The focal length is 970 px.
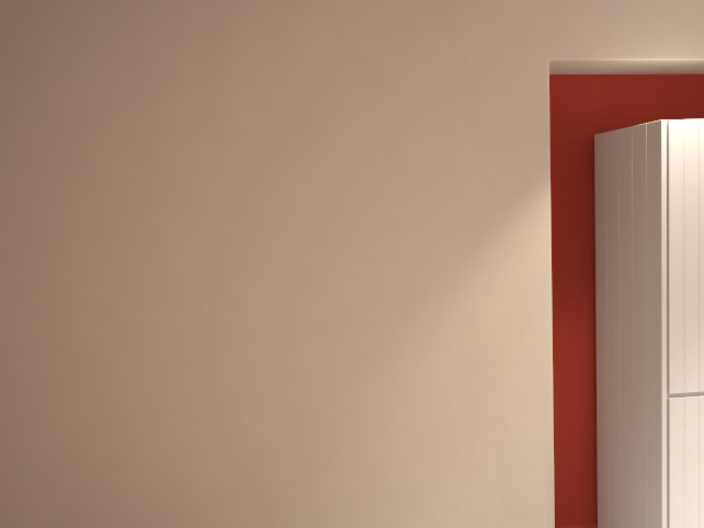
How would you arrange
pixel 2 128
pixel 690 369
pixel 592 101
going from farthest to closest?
pixel 592 101 → pixel 690 369 → pixel 2 128

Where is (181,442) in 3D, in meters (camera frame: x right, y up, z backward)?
(-0.79, -0.82, -4.45)

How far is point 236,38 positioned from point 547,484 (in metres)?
2.62

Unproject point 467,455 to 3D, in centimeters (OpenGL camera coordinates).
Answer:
(57, -93, -472)

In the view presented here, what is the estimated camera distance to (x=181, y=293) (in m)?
4.43

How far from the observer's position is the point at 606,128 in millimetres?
5259

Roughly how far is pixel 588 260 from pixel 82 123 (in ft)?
8.88

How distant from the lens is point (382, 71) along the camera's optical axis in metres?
4.57

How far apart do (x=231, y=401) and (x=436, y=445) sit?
102 cm

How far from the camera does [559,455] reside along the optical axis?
17.3 ft

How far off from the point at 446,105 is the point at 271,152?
86 cm

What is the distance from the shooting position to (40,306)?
14.1 ft

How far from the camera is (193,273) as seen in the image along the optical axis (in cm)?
443

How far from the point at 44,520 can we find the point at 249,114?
207 cm

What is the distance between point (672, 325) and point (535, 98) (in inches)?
49.6

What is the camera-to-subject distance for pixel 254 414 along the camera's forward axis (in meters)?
4.51

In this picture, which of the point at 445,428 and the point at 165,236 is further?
the point at 445,428

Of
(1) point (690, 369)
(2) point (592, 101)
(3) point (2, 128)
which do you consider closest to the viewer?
(3) point (2, 128)

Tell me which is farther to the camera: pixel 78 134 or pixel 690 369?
pixel 690 369

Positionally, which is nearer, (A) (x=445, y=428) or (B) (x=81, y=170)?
(B) (x=81, y=170)

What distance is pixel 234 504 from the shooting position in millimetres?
4504

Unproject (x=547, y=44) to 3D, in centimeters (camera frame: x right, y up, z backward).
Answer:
(94, 105, -473)

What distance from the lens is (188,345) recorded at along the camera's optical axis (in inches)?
175
